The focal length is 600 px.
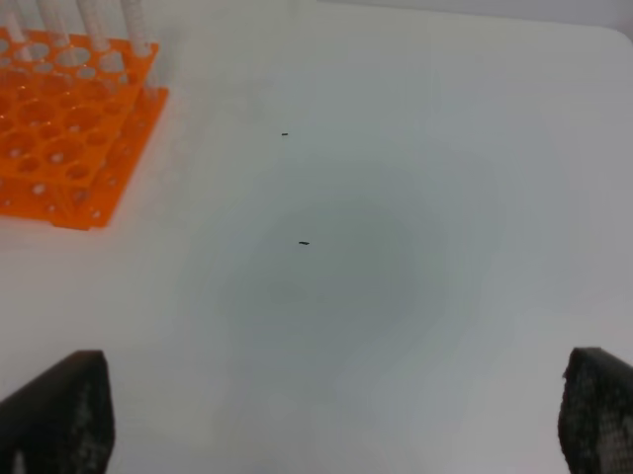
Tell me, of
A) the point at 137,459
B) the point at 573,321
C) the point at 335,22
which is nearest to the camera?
the point at 137,459

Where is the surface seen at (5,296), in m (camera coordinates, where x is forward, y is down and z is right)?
(0.429, 0.042, -0.221)

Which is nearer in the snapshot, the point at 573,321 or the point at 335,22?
the point at 573,321

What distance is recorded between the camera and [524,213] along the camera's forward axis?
19.31 inches

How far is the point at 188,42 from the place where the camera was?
24.64 inches

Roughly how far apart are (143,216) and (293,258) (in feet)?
0.41

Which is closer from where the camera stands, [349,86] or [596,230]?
[596,230]

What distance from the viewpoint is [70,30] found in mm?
514

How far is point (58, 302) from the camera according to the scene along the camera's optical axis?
42.8 centimetres

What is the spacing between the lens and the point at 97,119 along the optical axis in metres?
0.47

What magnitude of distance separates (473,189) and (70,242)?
1.063 feet

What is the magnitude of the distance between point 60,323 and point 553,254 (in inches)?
14.30

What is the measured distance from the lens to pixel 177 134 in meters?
0.54

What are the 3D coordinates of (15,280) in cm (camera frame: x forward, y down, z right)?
(43.8, 3.1, -21.8)

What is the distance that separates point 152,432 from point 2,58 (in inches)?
12.55

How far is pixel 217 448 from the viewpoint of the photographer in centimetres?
36.7

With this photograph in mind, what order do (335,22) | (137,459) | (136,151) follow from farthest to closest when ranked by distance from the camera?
(335,22), (136,151), (137,459)

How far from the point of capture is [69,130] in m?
0.46

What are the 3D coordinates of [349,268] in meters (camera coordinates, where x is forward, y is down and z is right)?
(0.453, 0.023, 0.023)

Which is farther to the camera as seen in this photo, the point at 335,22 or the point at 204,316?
the point at 335,22

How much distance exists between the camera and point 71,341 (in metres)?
0.41

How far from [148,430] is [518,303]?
10.46 inches

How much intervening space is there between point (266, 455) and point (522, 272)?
0.23 meters
